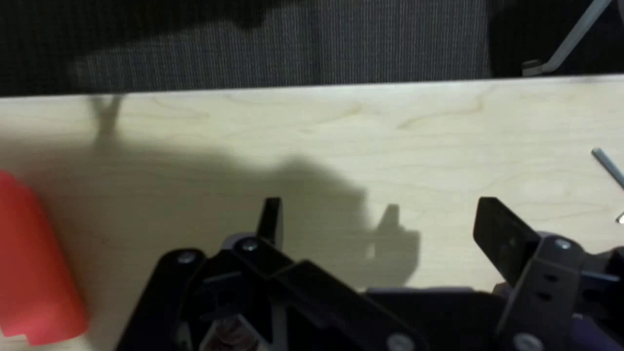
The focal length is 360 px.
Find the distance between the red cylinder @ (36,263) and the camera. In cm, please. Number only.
22.9
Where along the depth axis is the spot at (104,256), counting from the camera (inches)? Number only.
10.3
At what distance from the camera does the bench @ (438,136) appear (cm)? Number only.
24.3
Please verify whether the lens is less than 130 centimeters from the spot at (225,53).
yes
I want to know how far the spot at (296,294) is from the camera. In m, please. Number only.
0.086
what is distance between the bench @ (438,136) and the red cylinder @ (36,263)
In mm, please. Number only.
275
